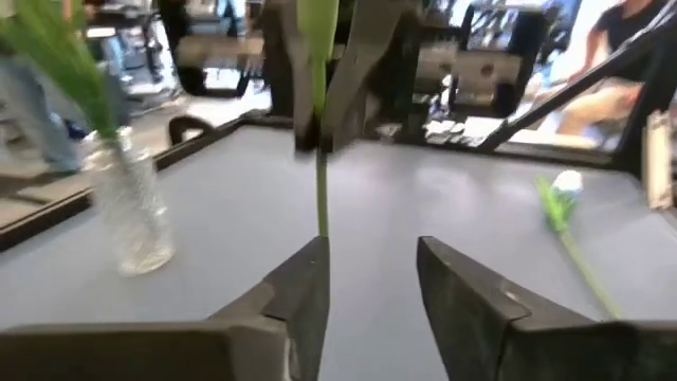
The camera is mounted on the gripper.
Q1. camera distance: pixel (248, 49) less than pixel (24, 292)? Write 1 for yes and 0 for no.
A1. 1

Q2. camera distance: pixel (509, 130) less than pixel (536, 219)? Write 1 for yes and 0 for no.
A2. 0

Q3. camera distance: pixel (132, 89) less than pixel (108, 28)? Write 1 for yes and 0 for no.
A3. 0

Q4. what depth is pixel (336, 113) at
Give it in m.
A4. 0.12

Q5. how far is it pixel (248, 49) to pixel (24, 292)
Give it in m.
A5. 0.33

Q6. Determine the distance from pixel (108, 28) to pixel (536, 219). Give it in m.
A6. 4.21

